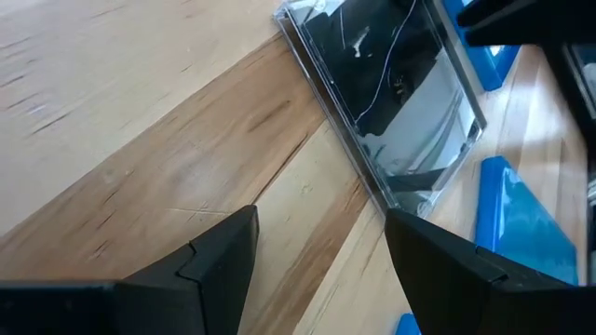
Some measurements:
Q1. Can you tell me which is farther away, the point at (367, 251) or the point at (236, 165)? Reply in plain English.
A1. As for the point at (367, 251) and the point at (236, 165), the farther away is the point at (367, 251).

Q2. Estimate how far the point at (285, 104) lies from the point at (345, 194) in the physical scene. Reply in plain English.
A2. Measured point to point, the point at (345, 194) and the point at (285, 104) are 5.2 cm apart.

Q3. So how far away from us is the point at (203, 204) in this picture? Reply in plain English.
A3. Seen from the camera, the point at (203, 204) lies at a depth of 10.6 cm.

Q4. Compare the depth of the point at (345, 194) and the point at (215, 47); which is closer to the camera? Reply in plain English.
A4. For the point at (345, 194) versus the point at (215, 47), closer to the camera is the point at (215, 47).

